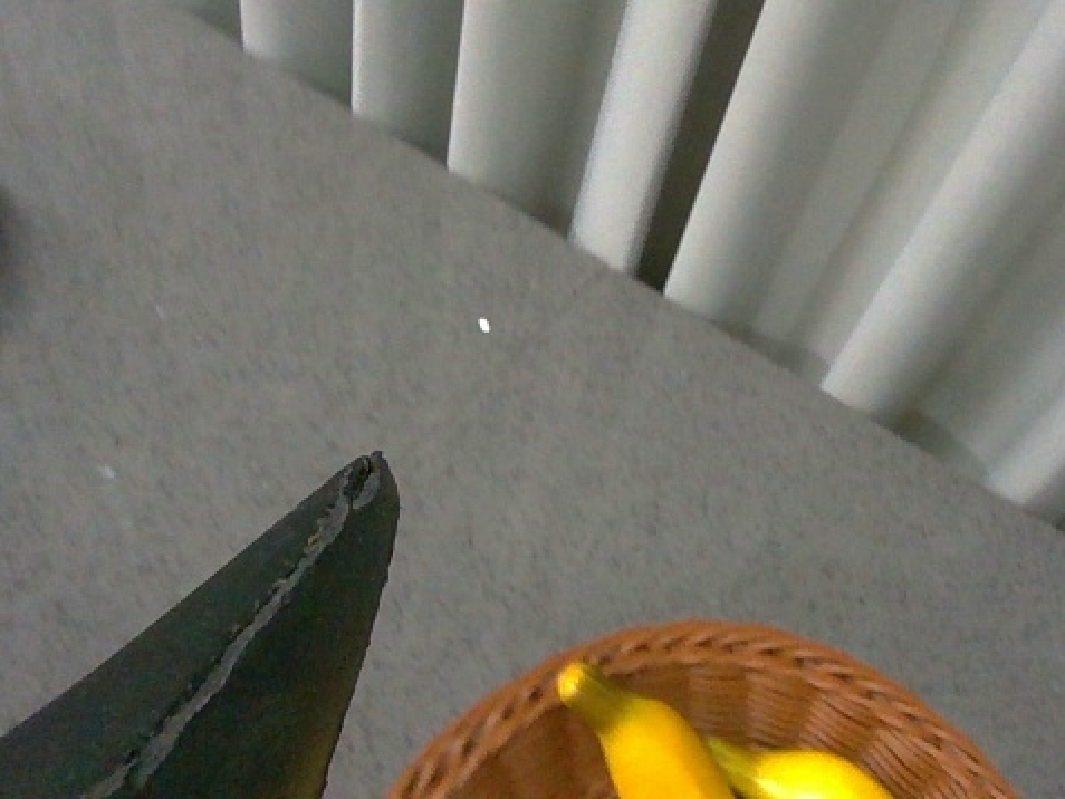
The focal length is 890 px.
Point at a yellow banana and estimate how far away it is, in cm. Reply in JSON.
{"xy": [659, 759], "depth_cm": 30.3}
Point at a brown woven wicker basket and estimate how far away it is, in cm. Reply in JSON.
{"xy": [753, 686], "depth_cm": 34.2}
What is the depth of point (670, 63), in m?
0.474
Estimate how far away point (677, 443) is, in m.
0.481
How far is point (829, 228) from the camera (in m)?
0.511
